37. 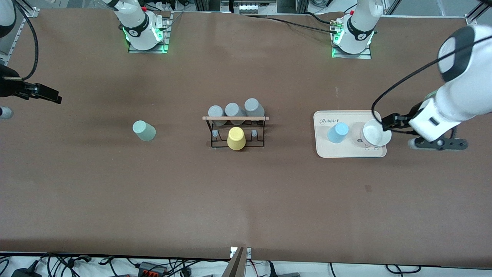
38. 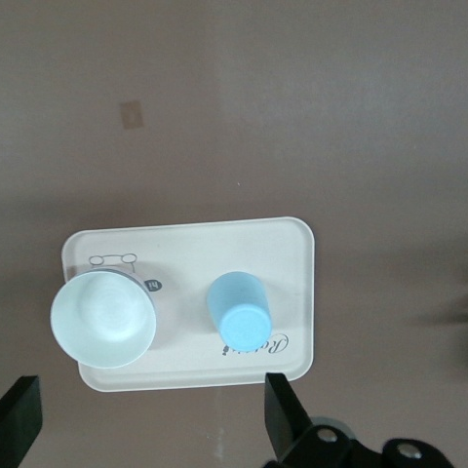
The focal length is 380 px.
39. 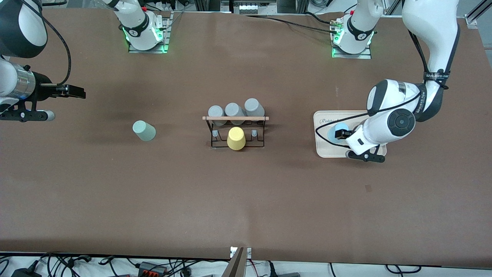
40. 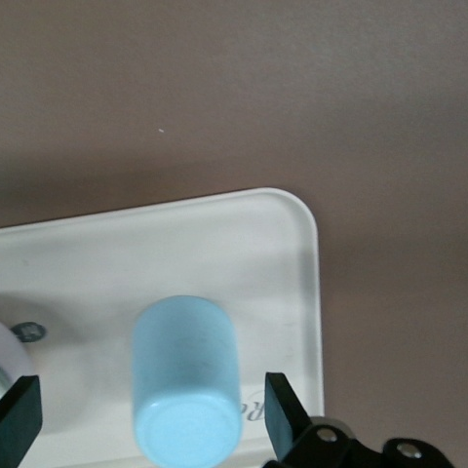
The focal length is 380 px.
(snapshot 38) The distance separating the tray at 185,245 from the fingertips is 30.6 centimeters.
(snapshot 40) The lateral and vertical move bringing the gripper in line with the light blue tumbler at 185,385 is 1.4 centimeters right and 1.2 centimeters down.
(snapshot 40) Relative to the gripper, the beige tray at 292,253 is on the right.
